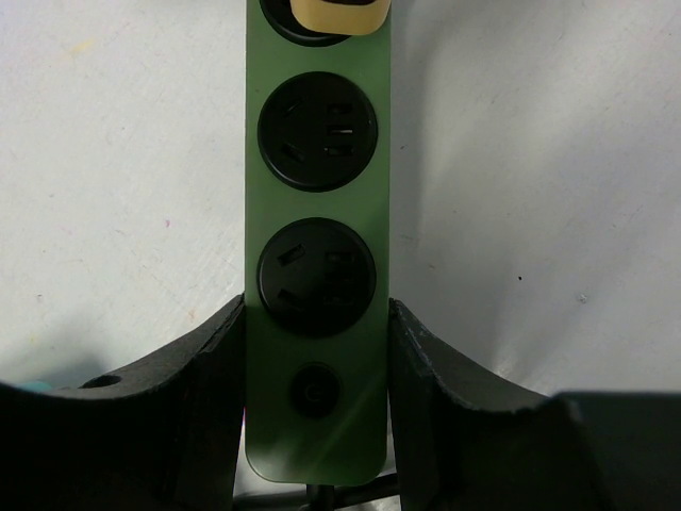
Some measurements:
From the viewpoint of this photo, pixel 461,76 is 5.8 inches away.
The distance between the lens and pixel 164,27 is 7.1 inches.
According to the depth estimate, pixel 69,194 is 7.7 inches from the camera.
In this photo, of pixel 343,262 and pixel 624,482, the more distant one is pixel 343,262.
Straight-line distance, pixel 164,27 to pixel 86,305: 5.1 inches.
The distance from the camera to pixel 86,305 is 7.6 inches.
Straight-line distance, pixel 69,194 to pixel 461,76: 7.1 inches.
